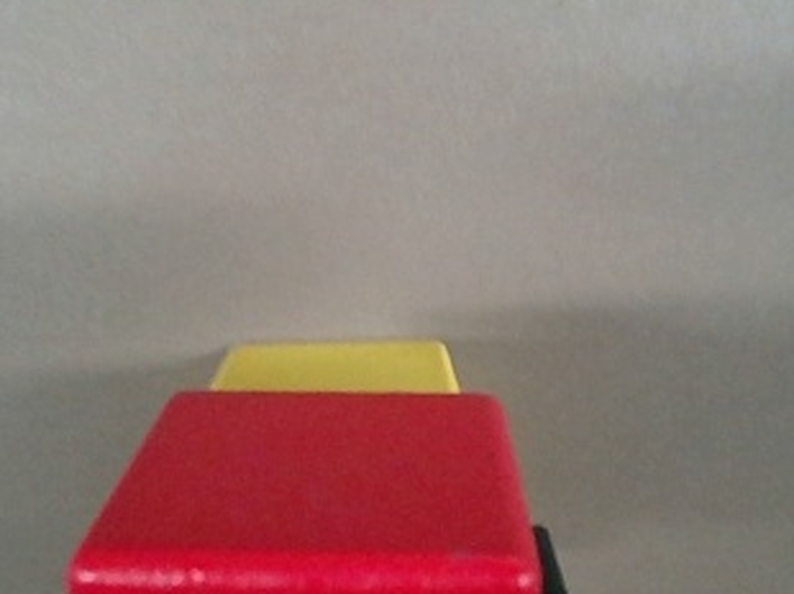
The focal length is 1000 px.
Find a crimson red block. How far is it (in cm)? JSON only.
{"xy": [311, 551], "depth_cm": 10.5}
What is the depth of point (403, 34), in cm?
22.2
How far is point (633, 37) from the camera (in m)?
0.223
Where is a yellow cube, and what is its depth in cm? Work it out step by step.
Location: (331, 367)
Opposite edges: (218, 366), (452, 366)
Size in pixels = 452 - 218 = 234 px
Actual size ≈ 5.1 cm
Distance = focal length * actual size / size in pixels = 1000 * 5.1 / 234 = 21.8 cm
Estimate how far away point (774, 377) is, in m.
0.235
